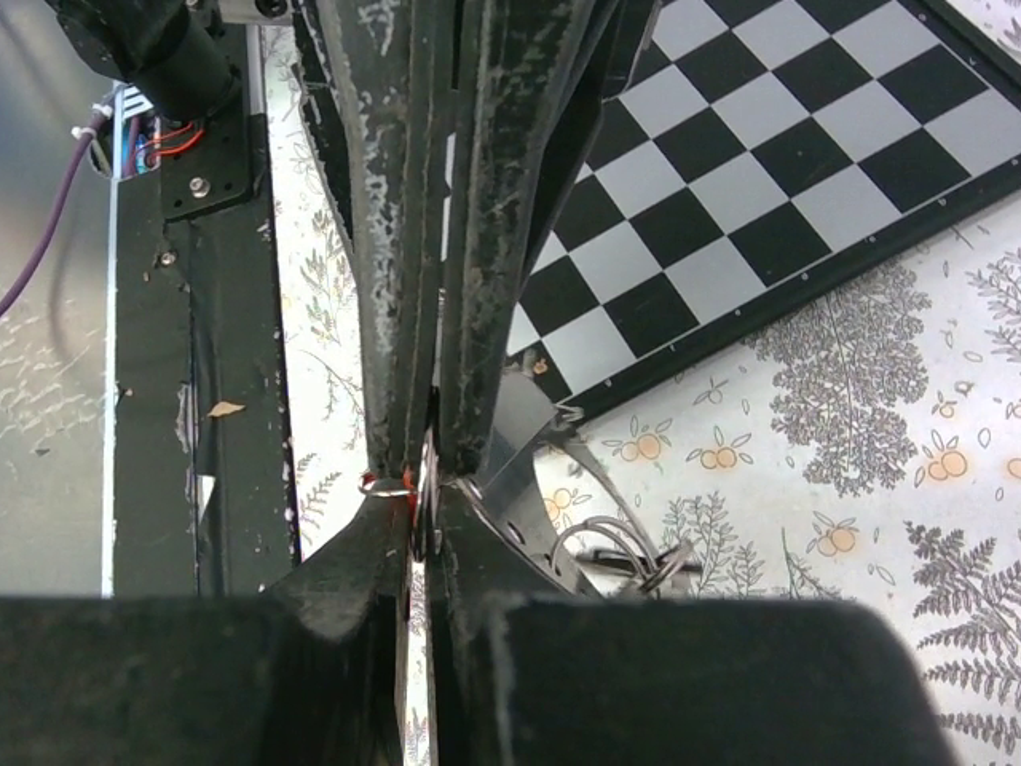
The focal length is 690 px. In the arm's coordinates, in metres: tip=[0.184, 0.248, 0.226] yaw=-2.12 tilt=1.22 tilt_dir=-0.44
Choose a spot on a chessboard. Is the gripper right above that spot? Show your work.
Chessboard: pixel (822, 126)
Where the gripper would land: (548, 563)
Error right in the image ≈ 0.156 m
Error up in the image ≈ 0.211 m
Image right, in the arm's axes = (cos(yaw), sin(yaw)) = (cos(-2.12), sin(-2.12)) = (-0.522, -0.853)
Image up, in the arm's axes = (-sin(yaw), cos(yaw)) = (0.853, -0.522)
Move = error right × image right + error up × image up = 0.156 × (-0.522, -0.853) + 0.211 × (0.853, -0.522) = (0.099, -0.243) m
Goal = tip + move = (0.184, 0.248) + (0.099, -0.243) = (0.283, 0.005) m
Length of the move = √(0.099² + (-0.243)²) = 0.262 m
Lined up (within 0.02 m)? 0.262 ≥ 0.02, so no
